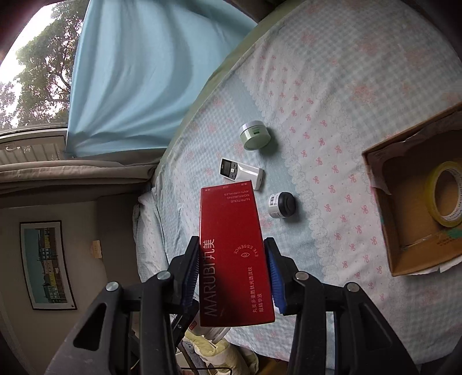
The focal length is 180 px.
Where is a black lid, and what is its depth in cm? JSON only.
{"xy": [281, 205], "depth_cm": 34.9}
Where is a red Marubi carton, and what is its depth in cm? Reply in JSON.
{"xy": [232, 254], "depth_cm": 10.3}
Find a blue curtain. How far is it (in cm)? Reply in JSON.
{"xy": [139, 72], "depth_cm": 60.8}
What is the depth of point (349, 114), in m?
0.251
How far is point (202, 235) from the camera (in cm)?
11.4
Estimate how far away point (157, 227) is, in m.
1.053
